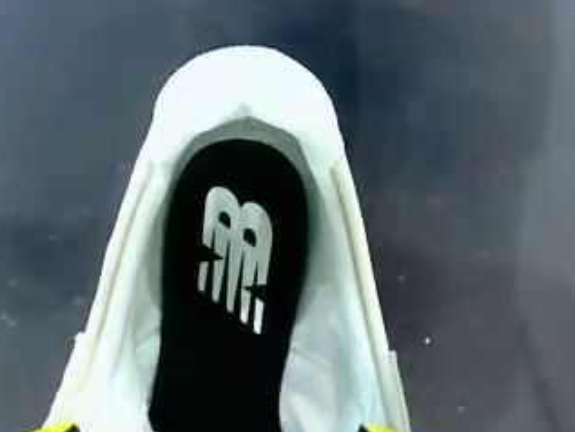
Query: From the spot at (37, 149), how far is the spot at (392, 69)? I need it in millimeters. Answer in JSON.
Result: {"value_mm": 223}
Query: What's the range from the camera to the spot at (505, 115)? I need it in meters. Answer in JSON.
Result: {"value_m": 0.231}
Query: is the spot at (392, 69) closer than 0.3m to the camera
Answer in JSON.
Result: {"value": true}
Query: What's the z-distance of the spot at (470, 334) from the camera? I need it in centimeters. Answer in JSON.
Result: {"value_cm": 21.2}
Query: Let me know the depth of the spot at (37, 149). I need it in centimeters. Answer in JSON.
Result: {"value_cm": 19.7}
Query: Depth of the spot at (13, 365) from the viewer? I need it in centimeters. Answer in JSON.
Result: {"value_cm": 18.1}
